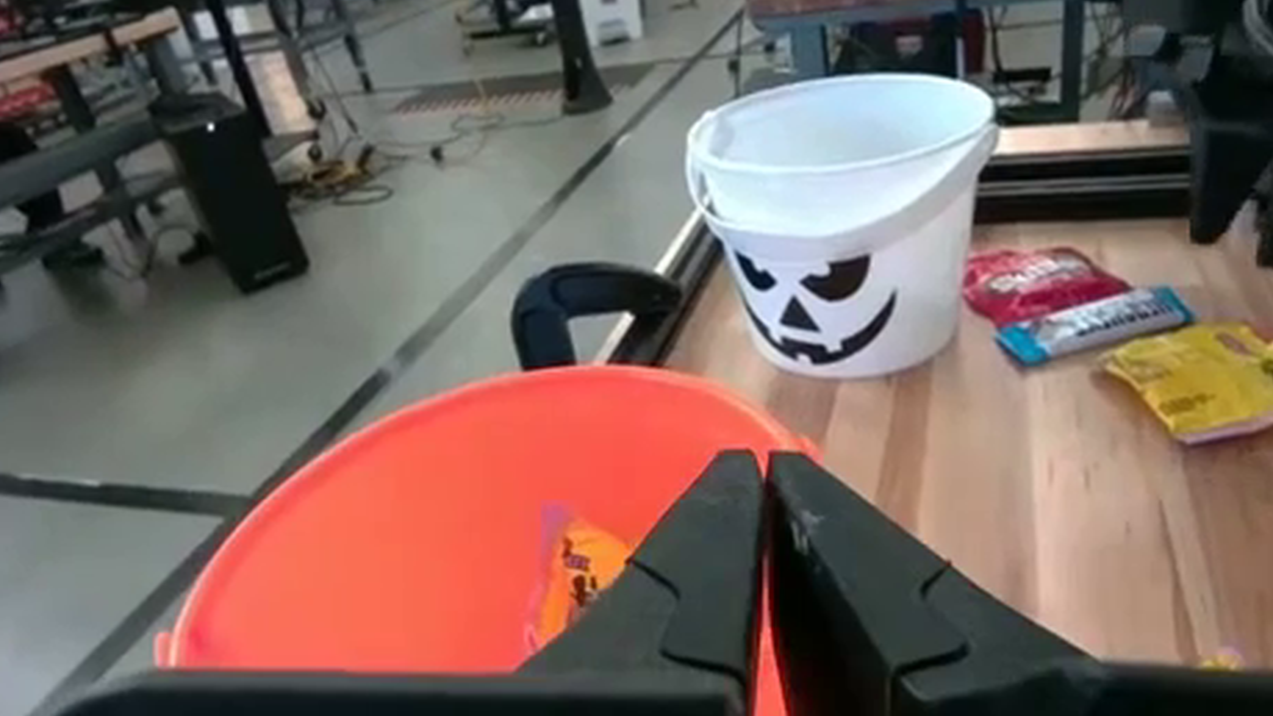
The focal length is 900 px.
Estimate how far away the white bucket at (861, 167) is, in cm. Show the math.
True span ≈ 13.0 cm
Opposite edges: (705, 176), (995, 127)
Apparent span = √((995 − 705)² + (176 − 127)²) = 294 px
Depth = focal length × true span ÷ apparent span = 900 × 13.0 ÷ 294 = 39.8 cm
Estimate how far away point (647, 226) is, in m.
2.946
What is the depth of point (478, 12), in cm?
577.0
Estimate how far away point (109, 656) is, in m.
1.609
